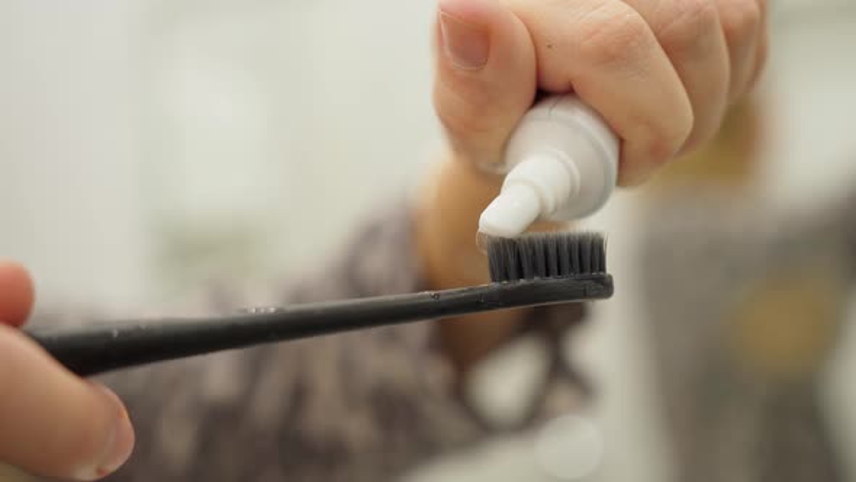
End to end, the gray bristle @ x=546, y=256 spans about 28 mm.
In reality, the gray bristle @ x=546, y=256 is 10 mm wide.
